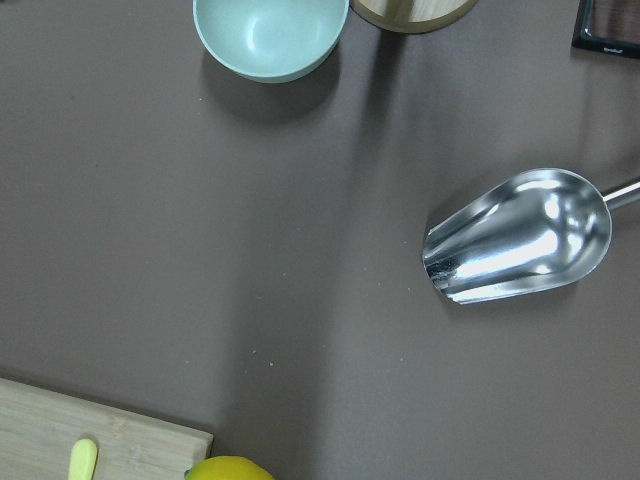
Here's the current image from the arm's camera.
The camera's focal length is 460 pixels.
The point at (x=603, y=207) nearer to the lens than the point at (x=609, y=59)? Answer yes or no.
Yes

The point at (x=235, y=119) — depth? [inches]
17.6 inches

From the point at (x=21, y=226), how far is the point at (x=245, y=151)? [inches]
9.2 inches

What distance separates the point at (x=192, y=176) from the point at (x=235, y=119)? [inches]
2.7 inches

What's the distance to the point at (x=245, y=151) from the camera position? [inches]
17.4 inches

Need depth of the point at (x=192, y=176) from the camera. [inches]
17.5 inches

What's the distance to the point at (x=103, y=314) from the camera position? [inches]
17.3 inches

